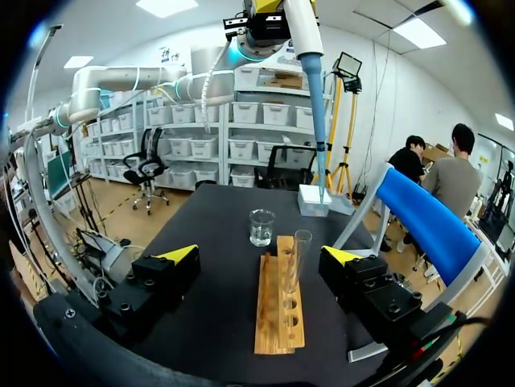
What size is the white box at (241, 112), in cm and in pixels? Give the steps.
Actual size ≈ 25.1 cm
Edge pixels: (233, 112), (257, 112)
Apparent size = 257 − 233 = 24 px
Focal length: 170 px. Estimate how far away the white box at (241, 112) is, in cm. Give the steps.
Depth = focal length × actual size / apparent size = 170 × 25.1 / 24 = 177.8 cm
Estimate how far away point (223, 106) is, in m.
1.676
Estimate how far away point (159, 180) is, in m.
2.147
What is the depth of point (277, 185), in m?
1.521
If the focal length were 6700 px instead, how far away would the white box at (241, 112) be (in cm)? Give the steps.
Depth = focal length × actual size / apparent size = 6700 × 25.1 / 24 = 7007.1 cm
